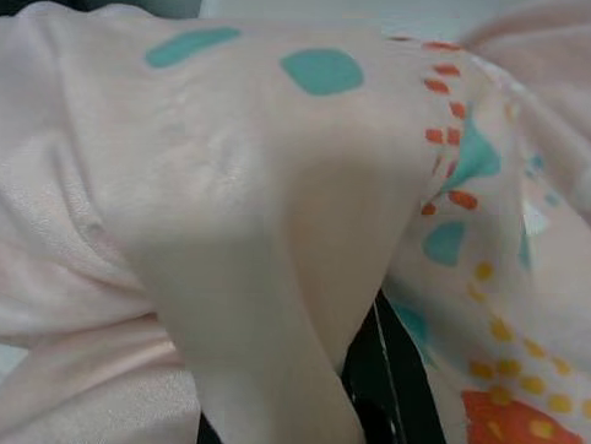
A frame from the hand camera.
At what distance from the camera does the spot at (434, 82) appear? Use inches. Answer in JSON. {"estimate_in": 3.6}
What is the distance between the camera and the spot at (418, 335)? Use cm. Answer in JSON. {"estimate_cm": 10.4}
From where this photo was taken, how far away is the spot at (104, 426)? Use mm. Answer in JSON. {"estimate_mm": 87}
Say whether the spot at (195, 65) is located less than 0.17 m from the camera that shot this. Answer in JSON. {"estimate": true}
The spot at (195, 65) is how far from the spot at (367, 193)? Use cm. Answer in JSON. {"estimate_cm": 3.2}
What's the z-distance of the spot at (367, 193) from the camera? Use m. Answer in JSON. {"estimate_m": 0.070}
